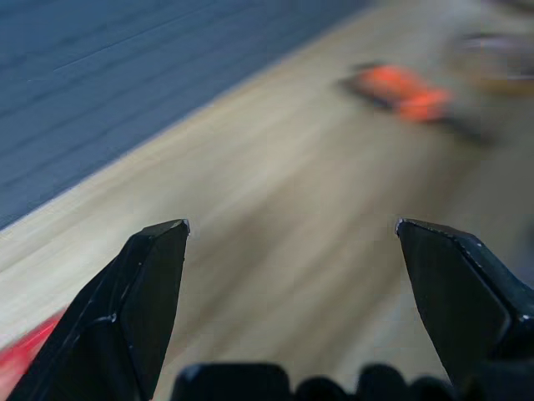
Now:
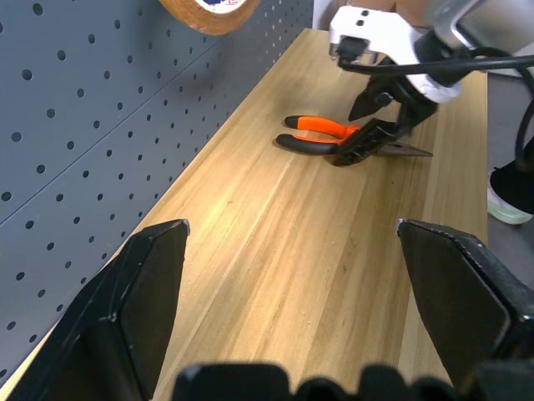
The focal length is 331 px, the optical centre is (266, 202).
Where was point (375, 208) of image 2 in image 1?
[416, 178]
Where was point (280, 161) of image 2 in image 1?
[340, 104]
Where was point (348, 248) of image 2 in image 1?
[373, 203]
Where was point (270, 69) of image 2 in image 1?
[366, 13]
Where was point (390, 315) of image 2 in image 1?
[387, 275]
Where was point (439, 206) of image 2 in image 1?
[483, 199]
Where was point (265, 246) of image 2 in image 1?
[295, 173]
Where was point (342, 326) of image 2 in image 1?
[338, 266]
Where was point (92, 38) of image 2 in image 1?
out of view
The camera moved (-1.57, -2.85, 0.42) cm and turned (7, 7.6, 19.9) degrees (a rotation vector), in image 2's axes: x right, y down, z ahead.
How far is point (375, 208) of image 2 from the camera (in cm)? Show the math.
In image 1: (416, 178)
Lens distortion: small
Without the rotation = (416, 178) rotated by (-7, -7.6, -19.9) degrees = (356, 178)
Parallax in y = 178 - 208 = -30 px
Pixels from centre = 178 - 202 = -24 px
Depth = (focal length * move down - pixels from centre * move ahead) / parallax = (331 * (-2.85) - (-24) * 0.42) / (-30) = (-943.35 - (-10.08)) / (-30) = -933.27 / (-30) = 31.1 cm
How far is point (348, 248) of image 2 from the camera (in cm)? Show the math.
In image 1: (373, 203)
Lens distortion: small
Without the rotation = (373, 203) rotated by (-7, -7.6, -19.9) degrees = (328, 214)
Parallax in y = 214 - 248 = -34 px
Pixels from centre = 214 - 202 = 12 px
Depth = (focal length * move down - pixels from centre * move ahead) / parallax = (331 * (-2.85) - 12 * 0.42) / (-34) = (-943.35 - 5.04) / (-34) = -948.39 / (-34) = 27.9 cm
